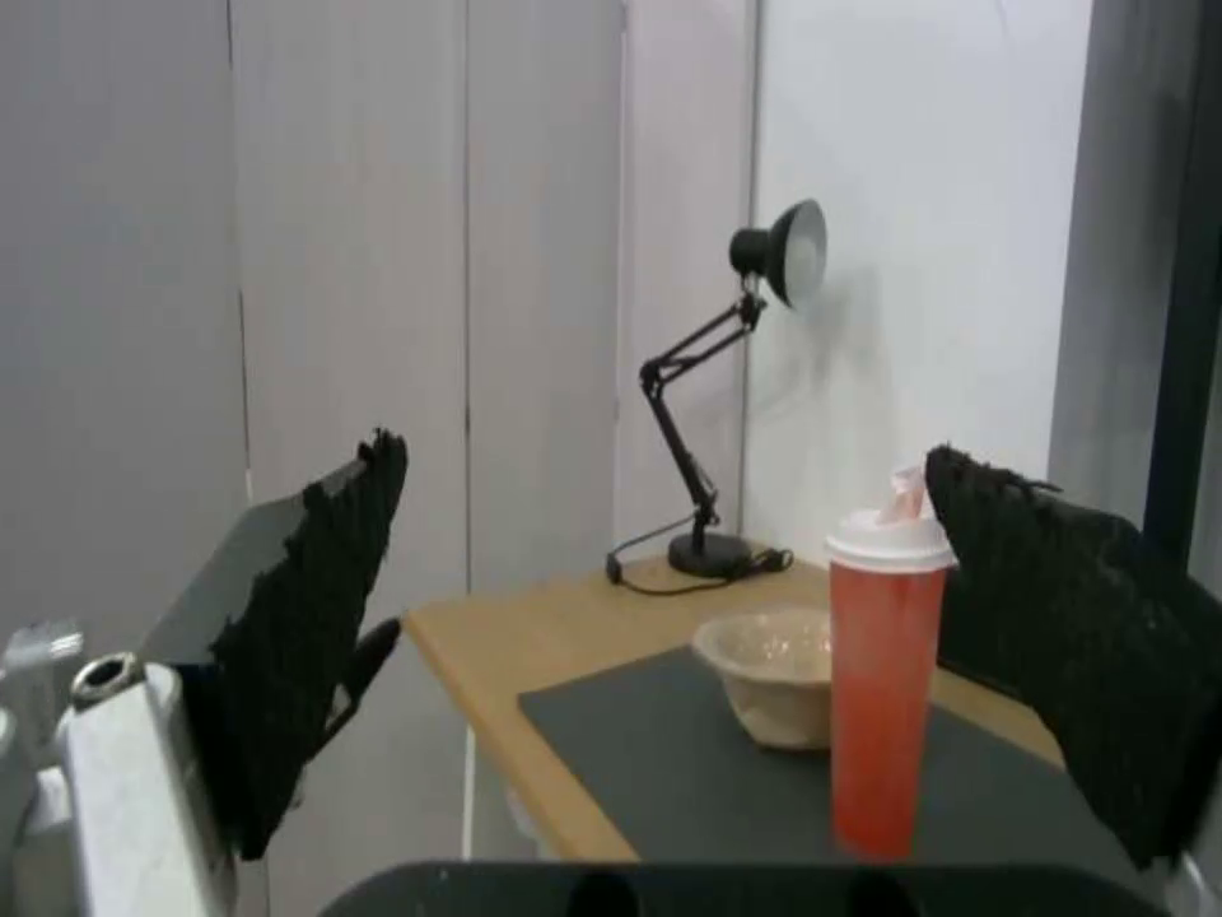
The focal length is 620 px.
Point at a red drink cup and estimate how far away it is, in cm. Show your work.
Position in the image: (885, 674)
Endpoints: (832, 665), (936, 664)
Size in pixels = √((936 - 832)² + (665 - 664)²) = 104 px
Actual size ≈ 7.1 cm
Depth = focal length × actual size / size in pixels = 620 × 7.1 / 104 = 42.3 cm
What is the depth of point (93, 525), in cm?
100.5
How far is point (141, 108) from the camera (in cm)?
98.9
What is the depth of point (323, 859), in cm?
125.9
